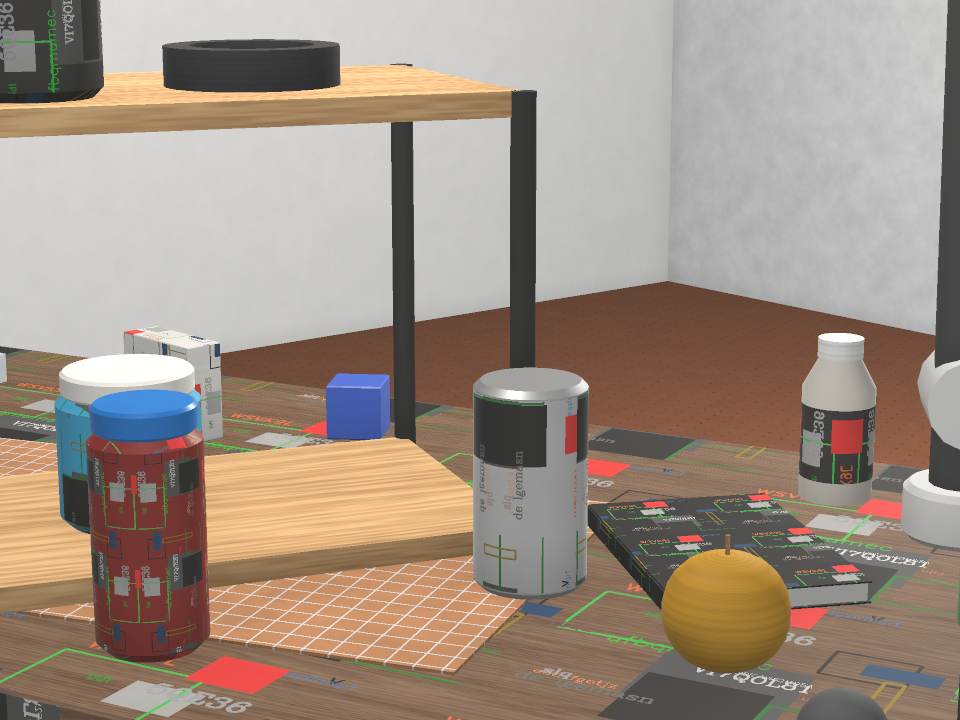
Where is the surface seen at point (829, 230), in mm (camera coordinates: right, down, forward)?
(887, -329, 4869)

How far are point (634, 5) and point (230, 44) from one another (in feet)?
13.187

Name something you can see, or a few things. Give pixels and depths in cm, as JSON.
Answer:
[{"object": "jar", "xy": [148, 525], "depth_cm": 97.7}, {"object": "book", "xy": [705, 526], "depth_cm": 118.0}]

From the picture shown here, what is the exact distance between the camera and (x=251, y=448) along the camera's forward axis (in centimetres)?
141.1

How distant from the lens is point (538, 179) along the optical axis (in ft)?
16.376

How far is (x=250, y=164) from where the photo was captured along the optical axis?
4.432 metres

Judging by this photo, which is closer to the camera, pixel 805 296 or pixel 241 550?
pixel 241 550

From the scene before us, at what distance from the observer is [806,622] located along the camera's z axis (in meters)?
1.061

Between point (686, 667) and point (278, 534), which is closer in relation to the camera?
point (686, 667)

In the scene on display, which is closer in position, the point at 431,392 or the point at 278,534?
the point at 278,534

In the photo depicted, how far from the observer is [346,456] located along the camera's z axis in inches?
52.26

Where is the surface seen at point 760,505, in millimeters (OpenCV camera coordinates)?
(179, 93, 1222)

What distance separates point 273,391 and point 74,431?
44.4cm

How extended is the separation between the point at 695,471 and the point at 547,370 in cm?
27.2

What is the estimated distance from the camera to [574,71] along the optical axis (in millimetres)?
5005

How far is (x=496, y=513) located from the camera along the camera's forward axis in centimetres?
108.3

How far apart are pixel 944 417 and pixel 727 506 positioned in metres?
0.148

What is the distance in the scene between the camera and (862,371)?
126.3cm
